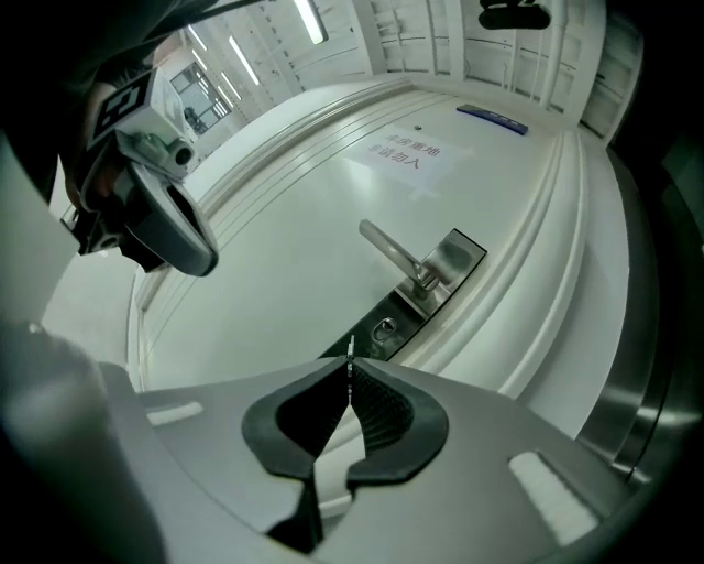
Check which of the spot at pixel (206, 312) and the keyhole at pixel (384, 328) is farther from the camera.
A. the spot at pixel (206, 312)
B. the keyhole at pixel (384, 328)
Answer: A
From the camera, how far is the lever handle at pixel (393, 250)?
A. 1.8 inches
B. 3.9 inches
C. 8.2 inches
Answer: C
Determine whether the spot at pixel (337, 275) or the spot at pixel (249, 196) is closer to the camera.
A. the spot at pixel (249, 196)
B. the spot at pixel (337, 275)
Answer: B
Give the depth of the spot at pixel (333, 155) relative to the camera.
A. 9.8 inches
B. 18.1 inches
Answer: B
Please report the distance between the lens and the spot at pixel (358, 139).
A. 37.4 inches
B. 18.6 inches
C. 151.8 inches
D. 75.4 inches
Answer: B
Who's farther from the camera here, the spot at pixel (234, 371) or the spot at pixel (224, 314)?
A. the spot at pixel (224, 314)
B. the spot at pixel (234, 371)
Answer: A
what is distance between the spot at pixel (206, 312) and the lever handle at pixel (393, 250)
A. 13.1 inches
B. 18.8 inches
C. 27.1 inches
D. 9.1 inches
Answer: B
